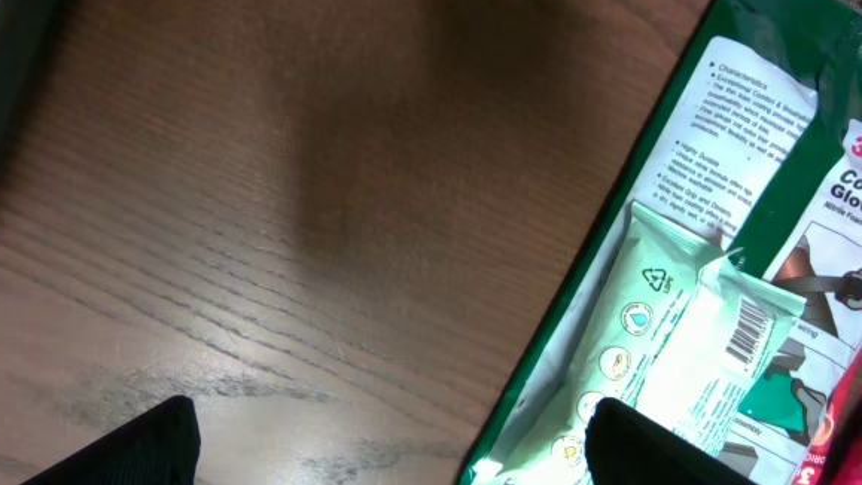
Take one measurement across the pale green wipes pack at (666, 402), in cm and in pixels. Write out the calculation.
True span ≈ 6.9 cm
Edge pixels: (575, 353), (725, 435)
Apparent span = √((725 − 575)² + (435 − 353)²) = 171 px
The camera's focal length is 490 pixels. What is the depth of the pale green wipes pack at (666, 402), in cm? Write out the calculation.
Distance from the camera = focal length × true span / apparent span = 490 × 6.9 / 171 = 19.8 cm
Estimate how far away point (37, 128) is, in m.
0.180
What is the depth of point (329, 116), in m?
0.192
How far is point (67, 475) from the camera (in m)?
0.063
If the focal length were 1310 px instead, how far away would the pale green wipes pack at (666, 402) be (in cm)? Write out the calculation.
Distance from the camera = focal length × true span / apparent span = 1310 × 6.9 / 171 = 52.9 cm
